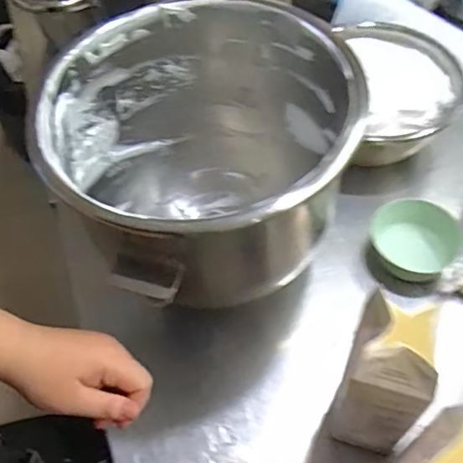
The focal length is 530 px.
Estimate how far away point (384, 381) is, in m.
0.460
